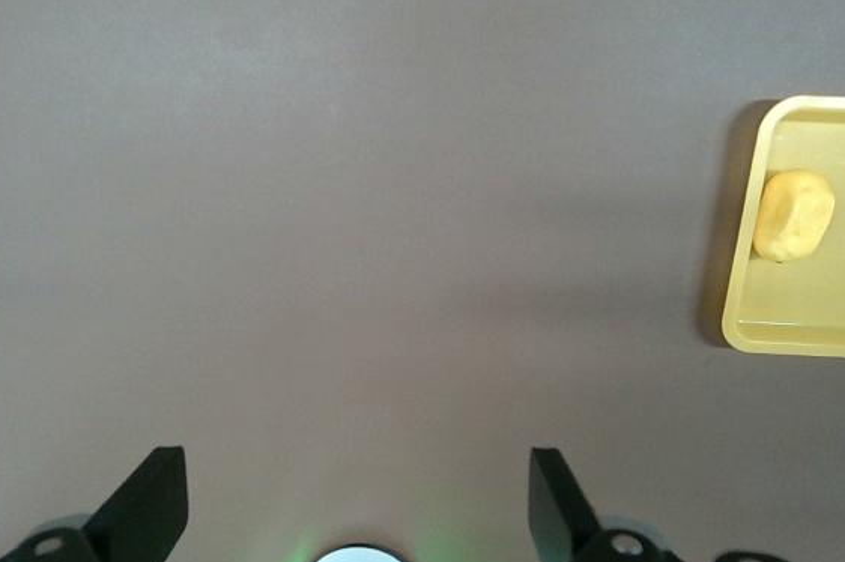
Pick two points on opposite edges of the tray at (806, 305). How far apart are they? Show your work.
Physical size ≈ 26.1 cm
Edge pixels: (796, 96), (796, 353)
Size in the image = 353 − 96 = 257 px
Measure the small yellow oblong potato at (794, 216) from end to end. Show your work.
Physical size ≈ 9.0 cm
Edge pixels: (783, 261), (806, 170)
Size in the image = √((806 − 783)² + (261 − 170)²) = 94 px
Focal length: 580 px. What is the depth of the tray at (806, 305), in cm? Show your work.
Depth = focal length × physical size ÷ size in the image = 580 × 26.1 ÷ 257 = 58.9 cm
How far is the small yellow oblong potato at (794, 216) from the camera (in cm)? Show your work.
Depth = focal length × physical size ÷ size in the image = 580 × 9.0 ÷ 94 = 55.5 cm
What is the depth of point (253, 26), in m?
0.575
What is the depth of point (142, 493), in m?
0.125
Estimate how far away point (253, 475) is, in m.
0.699
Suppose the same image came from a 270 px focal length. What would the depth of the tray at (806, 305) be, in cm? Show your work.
Depth = focal length × physical size ÷ size in the image = 270 × 26.1 ÷ 257 = 27.4 cm
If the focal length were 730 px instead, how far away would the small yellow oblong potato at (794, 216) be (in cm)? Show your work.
Depth = focal length × physical size ÷ size in the image = 730 × 9.0 ÷ 94 = 69.9 cm
